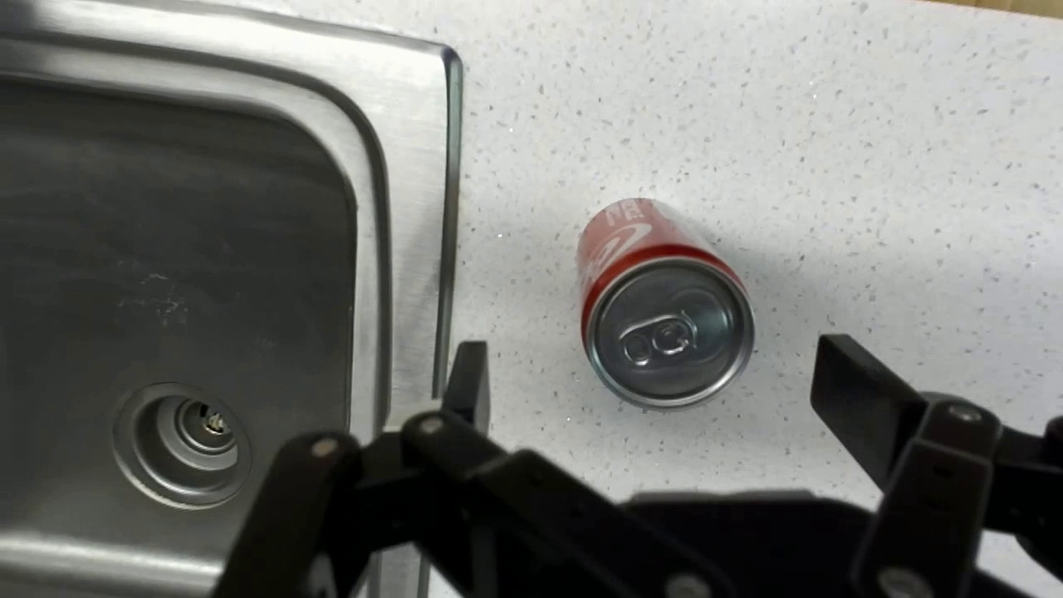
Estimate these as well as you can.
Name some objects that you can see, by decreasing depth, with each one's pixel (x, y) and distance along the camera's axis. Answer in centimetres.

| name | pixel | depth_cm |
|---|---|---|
| stainless steel sink | [227, 236] | 43.3 |
| red soda can | [666, 323] | 19.6 |

